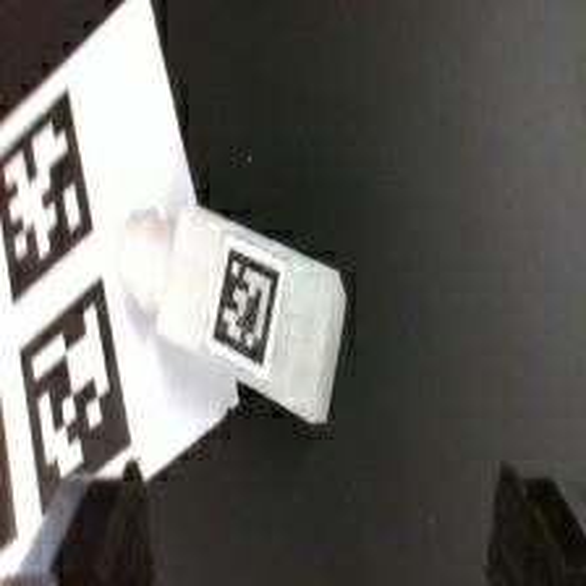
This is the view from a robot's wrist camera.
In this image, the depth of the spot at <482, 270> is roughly 16 cm.
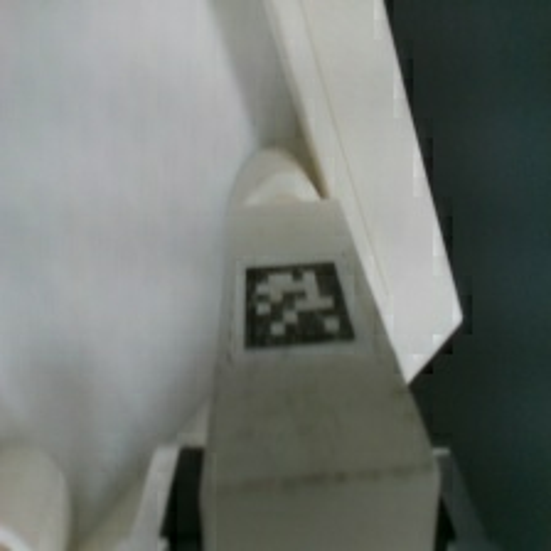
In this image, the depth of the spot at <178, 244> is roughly 14 cm.
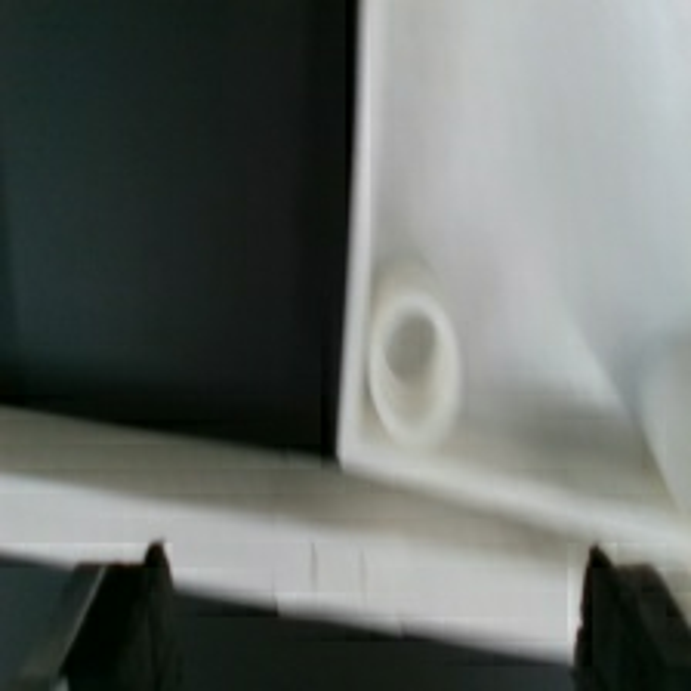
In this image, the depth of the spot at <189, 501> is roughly 20 cm.
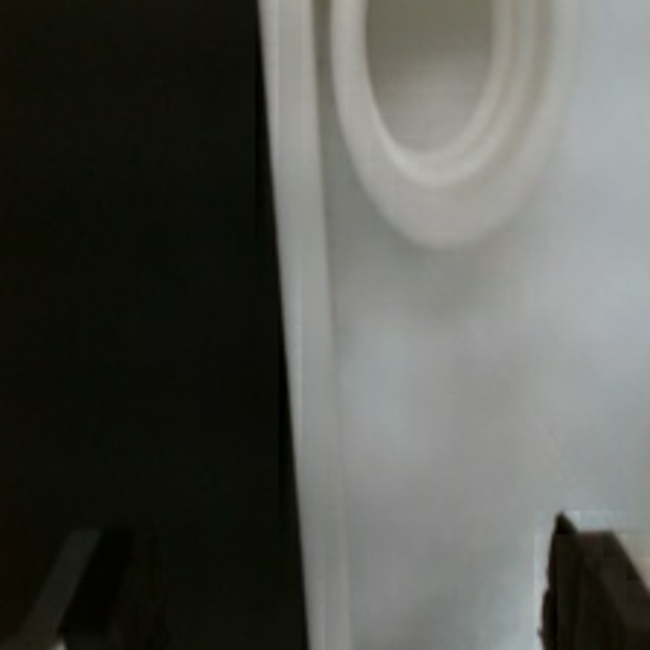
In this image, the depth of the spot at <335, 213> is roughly 9 cm.
